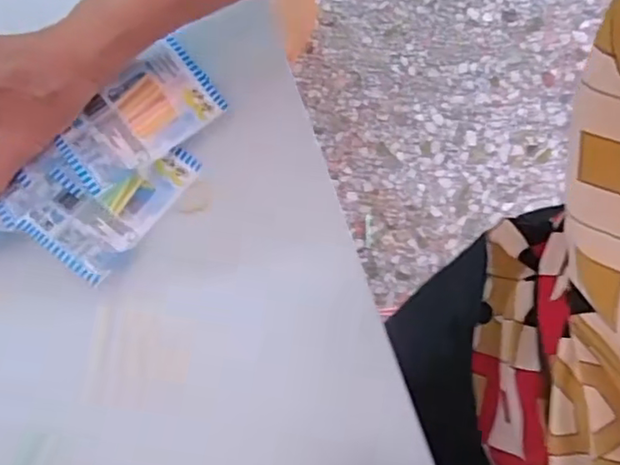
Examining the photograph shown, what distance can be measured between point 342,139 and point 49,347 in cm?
76.2

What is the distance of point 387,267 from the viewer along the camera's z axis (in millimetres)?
1029

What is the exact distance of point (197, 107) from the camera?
38.9 centimetres

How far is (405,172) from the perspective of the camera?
1.070 m

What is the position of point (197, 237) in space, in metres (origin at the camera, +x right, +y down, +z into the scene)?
(-0.075, 0.003, 0.401)

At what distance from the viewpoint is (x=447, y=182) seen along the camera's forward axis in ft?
3.494

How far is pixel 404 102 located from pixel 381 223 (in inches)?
8.99

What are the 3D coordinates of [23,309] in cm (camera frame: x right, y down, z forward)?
(-18.9, 5.1, 39.7)

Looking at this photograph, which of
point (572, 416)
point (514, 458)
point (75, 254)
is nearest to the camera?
point (572, 416)

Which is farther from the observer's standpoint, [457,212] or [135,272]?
[457,212]

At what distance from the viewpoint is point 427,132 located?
3.552 ft

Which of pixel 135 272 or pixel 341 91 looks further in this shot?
pixel 341 91

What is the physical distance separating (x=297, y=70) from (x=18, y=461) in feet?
2.920

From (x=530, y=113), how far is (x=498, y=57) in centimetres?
12.1

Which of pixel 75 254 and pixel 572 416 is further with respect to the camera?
pixel 75 254

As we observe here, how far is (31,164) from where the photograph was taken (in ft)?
1.218

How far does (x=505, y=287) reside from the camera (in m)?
0.472

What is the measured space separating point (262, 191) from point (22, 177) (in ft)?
0.494

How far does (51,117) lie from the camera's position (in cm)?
35.2

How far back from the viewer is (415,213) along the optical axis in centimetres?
105.8

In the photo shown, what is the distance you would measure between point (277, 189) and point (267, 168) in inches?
0.62

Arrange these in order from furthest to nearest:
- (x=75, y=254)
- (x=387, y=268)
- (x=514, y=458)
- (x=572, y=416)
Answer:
(x=387, y=268), (x=514, y=458), (x=75, y=254), (x=572, y=416)

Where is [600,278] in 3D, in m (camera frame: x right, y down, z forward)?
(0.122, 0.019, 0.253)
